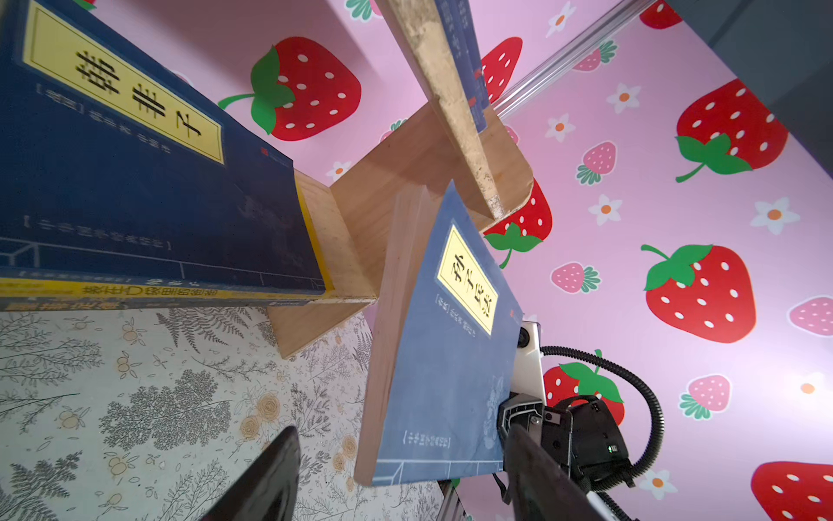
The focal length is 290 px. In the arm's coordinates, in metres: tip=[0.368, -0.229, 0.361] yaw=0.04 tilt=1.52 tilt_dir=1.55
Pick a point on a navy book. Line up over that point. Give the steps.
Navy book: pixel (447, 355)
Going straight down, the gripper lands: below the image
Gap right in the image ≈ 0.035 m
Gap up in the image ≈ 0.061 m
Image right, in the arm's axes = (cos(yaw), sin(yaw)) = (cos(0.04), sin(0.04)) = (0.999, 0.040)
Image up, in the arm's axes = (-sin(yaw), cos(yaw)) = (-0.040, 0.999)
Move = gap right * image right + gap up * image up = 0.035 * (0.999, 0.040) + 0.061 * (-0.040, 0.999) = (0.033, 0.062) m
New position = tip + move = (0.368, -0.229) + (0.033, 0.062) = (0.401, -0.167) m
Distance to move = sqrt(0.033^2 + 0.062^2) = 0.070 m
Lined up before moving (within 0.02 m)? 0.070 >= 0.02, so no
